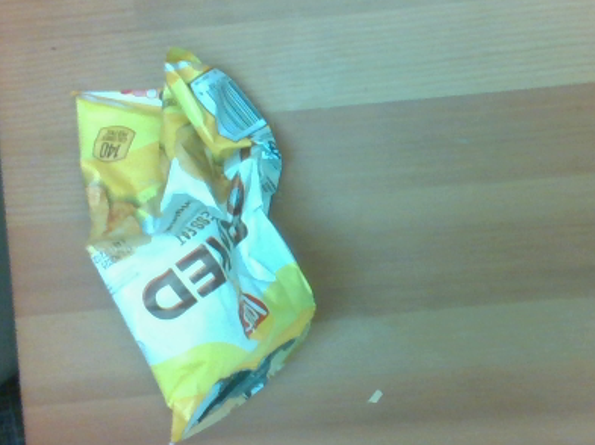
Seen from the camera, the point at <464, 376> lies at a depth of 17.2 in.
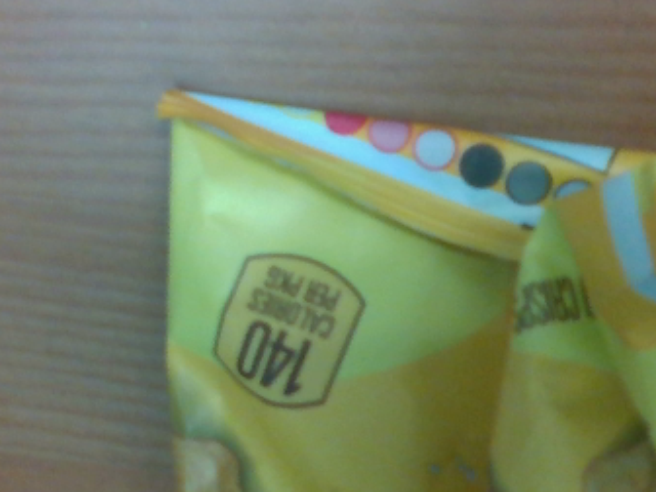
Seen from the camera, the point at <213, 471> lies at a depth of 6.3 in.
